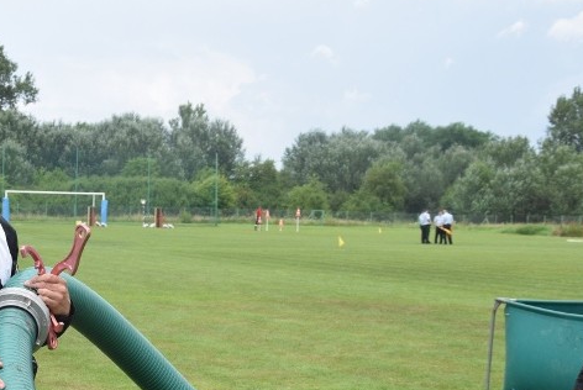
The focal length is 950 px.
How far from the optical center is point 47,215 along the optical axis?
75.7m

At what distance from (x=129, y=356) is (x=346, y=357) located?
870 centimetres

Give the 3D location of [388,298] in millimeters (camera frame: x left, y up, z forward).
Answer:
(-2047, -2191, 20339)

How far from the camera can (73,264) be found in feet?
12.4

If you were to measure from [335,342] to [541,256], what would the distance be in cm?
2798

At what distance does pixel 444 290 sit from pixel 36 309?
19512 mm

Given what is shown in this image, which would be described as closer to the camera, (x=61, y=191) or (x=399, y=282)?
(x=399, y=282)

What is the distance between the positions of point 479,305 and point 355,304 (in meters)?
2.53

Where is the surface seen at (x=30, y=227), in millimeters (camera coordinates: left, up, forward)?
(16761, -2072, 60169)

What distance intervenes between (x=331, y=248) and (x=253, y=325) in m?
27.4

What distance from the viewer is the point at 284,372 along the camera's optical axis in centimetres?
1145

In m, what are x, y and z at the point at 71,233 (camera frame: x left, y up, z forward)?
(11.97, -2.09, 51.07)

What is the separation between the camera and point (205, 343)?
1342cm

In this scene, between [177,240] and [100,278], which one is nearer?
[100,278]

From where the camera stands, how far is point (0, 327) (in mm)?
3292

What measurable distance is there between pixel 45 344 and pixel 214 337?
10.5 meters

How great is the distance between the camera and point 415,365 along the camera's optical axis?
39.9ft

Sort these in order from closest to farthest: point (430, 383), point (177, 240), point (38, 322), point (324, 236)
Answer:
point (38, 322)
point (430, 383)
point (177, 240)
point (324, 236)

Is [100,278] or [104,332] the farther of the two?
[100,278]

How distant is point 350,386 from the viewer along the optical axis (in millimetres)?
10676

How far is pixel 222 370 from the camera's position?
11382 millimetres

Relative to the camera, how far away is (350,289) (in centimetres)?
2212

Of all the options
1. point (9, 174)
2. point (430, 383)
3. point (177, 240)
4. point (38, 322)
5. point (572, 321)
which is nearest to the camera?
point (38, 322)
